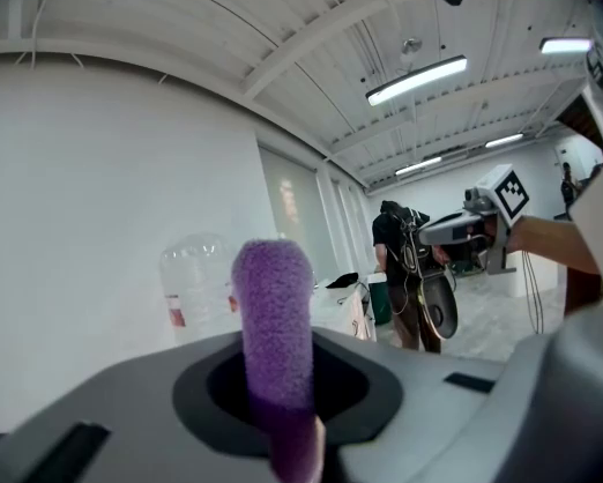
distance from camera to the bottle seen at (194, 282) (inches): 17.2
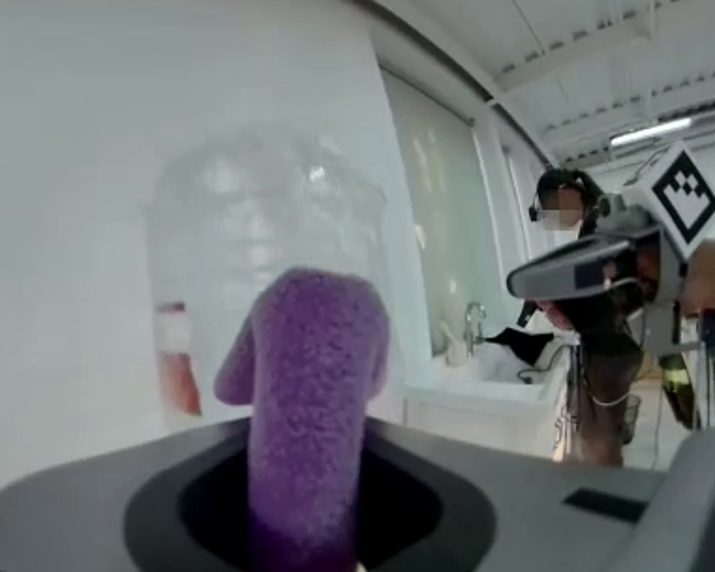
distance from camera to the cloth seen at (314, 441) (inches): 2.6
